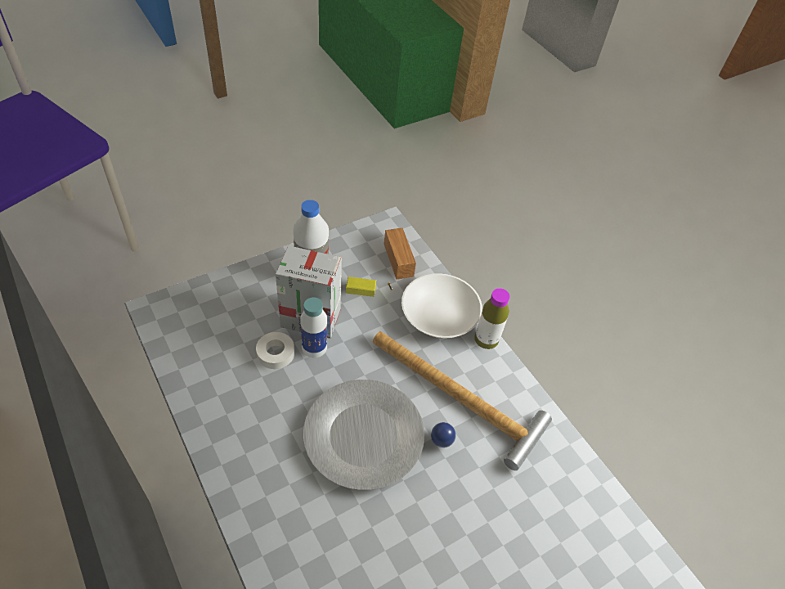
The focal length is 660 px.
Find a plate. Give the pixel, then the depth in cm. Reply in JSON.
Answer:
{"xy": [364, 434], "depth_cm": 105.3}

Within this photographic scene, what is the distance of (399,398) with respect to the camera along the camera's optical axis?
1.088 metres

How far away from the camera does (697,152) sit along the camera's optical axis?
116.01 inches

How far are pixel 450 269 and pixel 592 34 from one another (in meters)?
1.558

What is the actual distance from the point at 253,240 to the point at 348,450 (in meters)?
1.509

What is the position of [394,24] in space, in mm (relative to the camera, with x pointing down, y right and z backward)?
(-1090, 8, -2655)

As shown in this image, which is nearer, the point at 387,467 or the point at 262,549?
the point at 262,549

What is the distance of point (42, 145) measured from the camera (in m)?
1.965

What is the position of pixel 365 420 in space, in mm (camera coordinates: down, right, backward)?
(205, -43, -1068)

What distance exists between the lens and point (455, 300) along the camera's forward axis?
1237 mm

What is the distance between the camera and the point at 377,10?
2714mm

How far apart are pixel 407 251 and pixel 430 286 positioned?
0.268ft

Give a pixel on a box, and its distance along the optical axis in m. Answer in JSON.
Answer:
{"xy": [307, 283], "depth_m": 1.063}

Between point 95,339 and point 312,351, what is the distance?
1.262 meters

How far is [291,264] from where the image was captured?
3.529 ft

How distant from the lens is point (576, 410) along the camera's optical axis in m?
2.064

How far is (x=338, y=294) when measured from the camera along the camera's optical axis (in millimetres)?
1144

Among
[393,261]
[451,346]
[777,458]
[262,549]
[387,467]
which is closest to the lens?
[262,549]

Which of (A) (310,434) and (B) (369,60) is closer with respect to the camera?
(A) (310,434)
